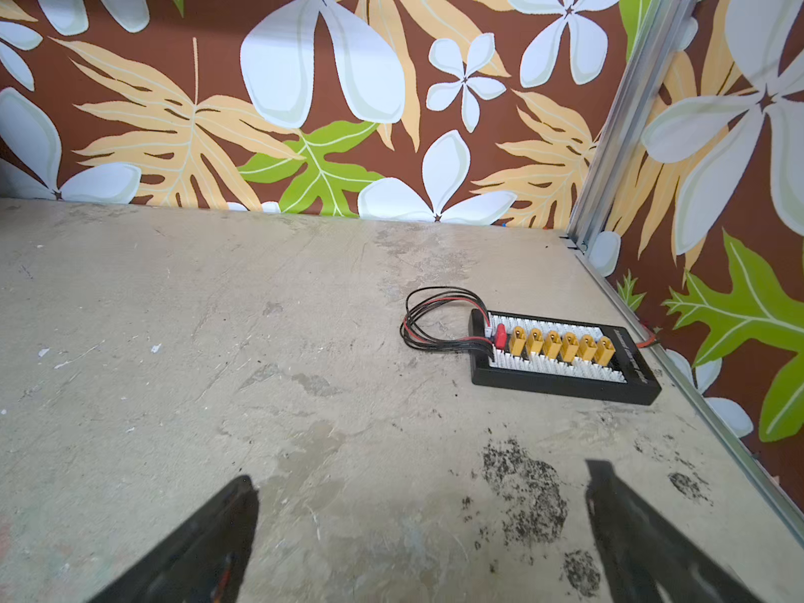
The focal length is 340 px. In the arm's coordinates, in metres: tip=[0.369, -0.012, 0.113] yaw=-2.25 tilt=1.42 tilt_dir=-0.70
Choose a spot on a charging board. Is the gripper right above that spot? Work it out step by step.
Charging board: at (562, 355)
Going straight down, the gripper lands: below the image
Gap right in the image ≈ 0.120 m
Gap up in the image ≈ 0.151 m
Image right, in the arm's axes = (cos(yaw), sin(yaw)) = (cos(-2.25), sin(-2.25)) = (-0.628, -0.778)
Image up, in the arm's axes = (-sin(yaw), cos(yaw)) = (0.778, -0.628)
Move = gap right × image right + gap up × image up = 0.120 × (-0.628, -0.778) + 0.151 × (0.778, -0.628) = (0.042, -0.188) m
Target = tip + move = (0.369, -0.012) + (0.042, -0.188) = (0.411, -0.200) m
Distance to move = √(0.042² + (-0.188)²) = 0.193 m
Lined up (within 0.02 m)? 0.193 ≥ 0.02, so no
